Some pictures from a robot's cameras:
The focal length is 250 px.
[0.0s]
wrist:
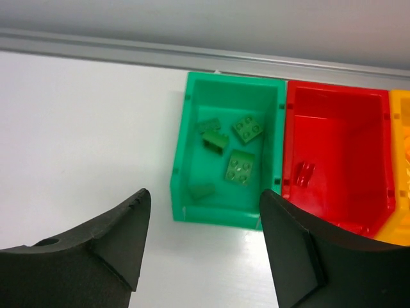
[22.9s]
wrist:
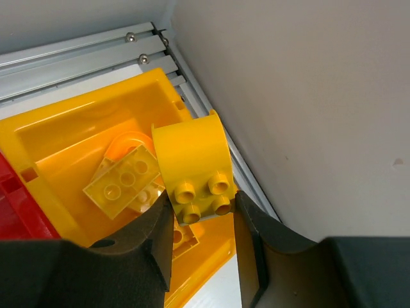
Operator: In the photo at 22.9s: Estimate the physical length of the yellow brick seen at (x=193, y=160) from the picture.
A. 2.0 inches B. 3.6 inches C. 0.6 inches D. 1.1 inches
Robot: A
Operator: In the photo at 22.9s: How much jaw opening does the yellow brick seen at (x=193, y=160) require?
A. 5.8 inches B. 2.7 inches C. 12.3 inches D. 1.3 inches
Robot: D
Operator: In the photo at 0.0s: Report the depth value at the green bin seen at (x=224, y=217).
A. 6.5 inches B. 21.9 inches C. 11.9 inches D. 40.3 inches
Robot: C
